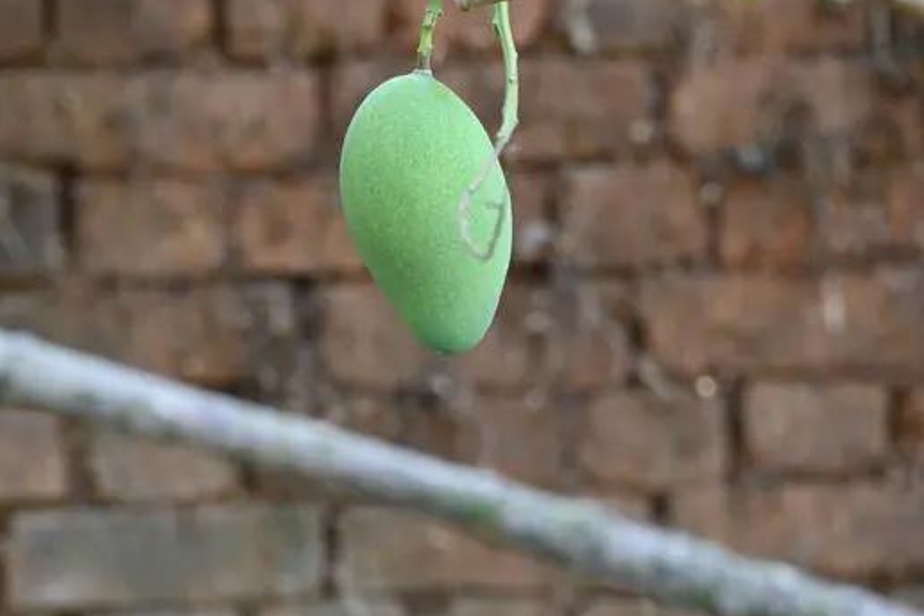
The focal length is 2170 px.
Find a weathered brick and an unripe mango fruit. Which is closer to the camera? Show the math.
Weathered brick: at (160, 120), depth ≈ 149.7 cm
Unripe mango fruit: at (421, 210), depth ≈ 84.9 cm
Comparison: 84.9 < 149.7
Answer: unripe mango fruit
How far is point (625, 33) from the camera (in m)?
1.52
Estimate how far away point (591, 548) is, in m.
1.03
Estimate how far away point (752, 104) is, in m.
1.52
